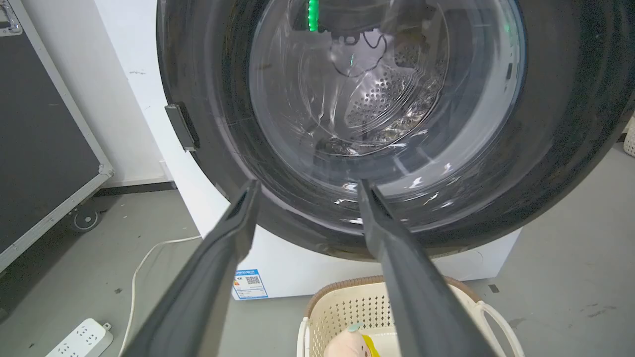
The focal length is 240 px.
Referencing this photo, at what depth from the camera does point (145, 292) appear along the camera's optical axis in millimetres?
648

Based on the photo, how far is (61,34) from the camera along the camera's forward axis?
28.55 inches

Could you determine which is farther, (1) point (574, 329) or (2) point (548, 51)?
(1) point (574, 329)

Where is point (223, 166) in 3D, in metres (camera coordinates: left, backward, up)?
(0.123, -0.326, 0.008)

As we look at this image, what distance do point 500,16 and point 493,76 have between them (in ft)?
0.23

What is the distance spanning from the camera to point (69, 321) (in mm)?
597

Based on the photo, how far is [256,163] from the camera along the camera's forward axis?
13.30 inches

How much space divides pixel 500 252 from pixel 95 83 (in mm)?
1285

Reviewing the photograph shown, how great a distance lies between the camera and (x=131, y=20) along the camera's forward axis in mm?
261

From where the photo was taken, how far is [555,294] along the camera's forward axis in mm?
506

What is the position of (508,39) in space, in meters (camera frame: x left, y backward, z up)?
(-0.223, -0.266, 0.155)

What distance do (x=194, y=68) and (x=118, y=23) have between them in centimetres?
10.4

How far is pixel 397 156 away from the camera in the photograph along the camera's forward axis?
392 mm

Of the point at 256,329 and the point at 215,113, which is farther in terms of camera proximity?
the point at 256,329

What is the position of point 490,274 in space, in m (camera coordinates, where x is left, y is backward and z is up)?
(-0.393, -0.525, -0.227)

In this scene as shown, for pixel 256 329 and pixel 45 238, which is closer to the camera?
pixel 256 329

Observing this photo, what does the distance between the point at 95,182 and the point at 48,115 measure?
10.67 inches

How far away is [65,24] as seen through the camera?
2.332 feet

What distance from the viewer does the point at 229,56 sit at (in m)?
0.27

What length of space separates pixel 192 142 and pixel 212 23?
5.18 inches

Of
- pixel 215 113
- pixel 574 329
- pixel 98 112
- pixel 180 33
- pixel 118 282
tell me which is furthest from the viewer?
pixel 98 112

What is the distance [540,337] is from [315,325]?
0.45 metres

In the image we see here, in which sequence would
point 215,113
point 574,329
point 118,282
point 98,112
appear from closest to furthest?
1. point 215,113
2. point 574,329
3. point 118,282
4. point 98,112
